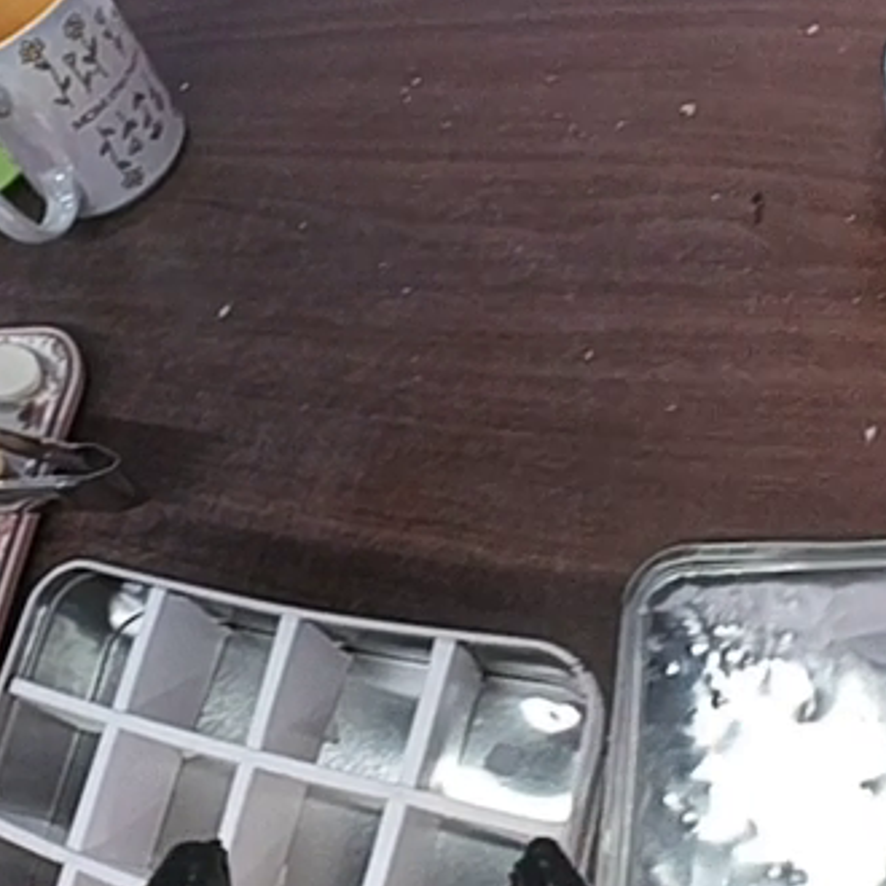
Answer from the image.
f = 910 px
[request] what's the side-to-side gap from the fingers to the tin box at (x=285, y=707)
Answer in cm.
[reply] 2.0 left
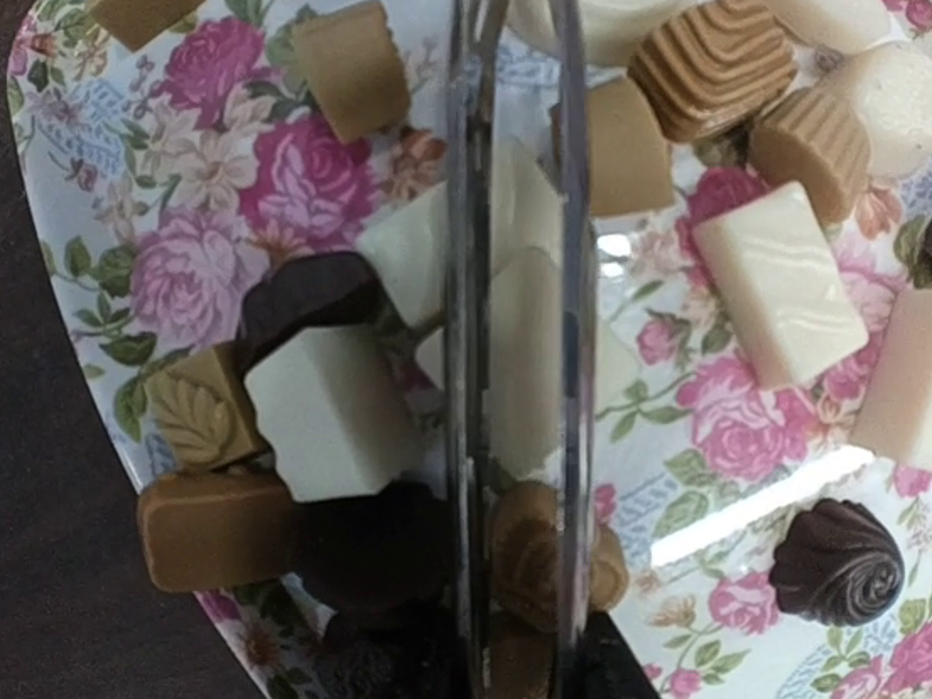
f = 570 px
[request] what's the side-to-side gap from the fingers to the chocolate at (x=779, y=276)
Answer in cm.
[reply] 4.5 right
